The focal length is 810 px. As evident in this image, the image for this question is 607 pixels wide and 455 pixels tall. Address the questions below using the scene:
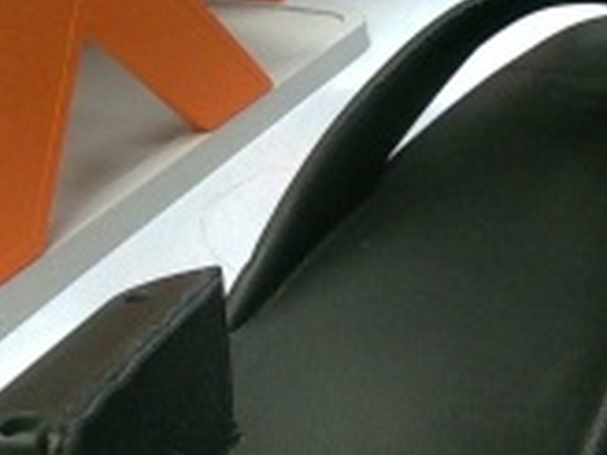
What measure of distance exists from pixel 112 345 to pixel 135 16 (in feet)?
0.567

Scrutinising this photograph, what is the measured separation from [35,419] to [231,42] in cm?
21.8

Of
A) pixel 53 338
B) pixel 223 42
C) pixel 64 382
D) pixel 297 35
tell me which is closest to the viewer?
pixel 64 382

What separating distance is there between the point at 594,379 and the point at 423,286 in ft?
0.155

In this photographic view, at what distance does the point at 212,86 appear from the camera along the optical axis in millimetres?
270

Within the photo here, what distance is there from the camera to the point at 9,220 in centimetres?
21.5

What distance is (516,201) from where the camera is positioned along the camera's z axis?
205 millimetres

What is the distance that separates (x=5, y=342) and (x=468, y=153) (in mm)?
129

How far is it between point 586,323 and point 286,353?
6.4cm

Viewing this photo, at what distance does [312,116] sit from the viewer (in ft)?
0.979

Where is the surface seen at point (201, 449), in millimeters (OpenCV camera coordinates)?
(-11, 24, 91)

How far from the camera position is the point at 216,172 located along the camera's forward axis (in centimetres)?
27.3

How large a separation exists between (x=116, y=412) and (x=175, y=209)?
186 mm

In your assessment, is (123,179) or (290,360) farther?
(123,179)

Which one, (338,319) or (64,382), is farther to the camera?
(338,319)

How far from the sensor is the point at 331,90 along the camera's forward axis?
12.47 inches

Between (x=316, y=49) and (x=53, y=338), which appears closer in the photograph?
(x=53, y=338)

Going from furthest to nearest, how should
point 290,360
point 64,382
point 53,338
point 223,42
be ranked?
1. point 223,42
2. point 53,338
3. point 290,360
4. point 64,382

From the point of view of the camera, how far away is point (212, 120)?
0.895 ft

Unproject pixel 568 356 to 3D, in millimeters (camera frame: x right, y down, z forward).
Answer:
(53, 26, 155)

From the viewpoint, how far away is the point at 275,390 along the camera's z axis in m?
0.163

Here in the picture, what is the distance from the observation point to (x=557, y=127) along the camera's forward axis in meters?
0.234

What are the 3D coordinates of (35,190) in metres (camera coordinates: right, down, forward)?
(-0.065, -0.009, 0.221)
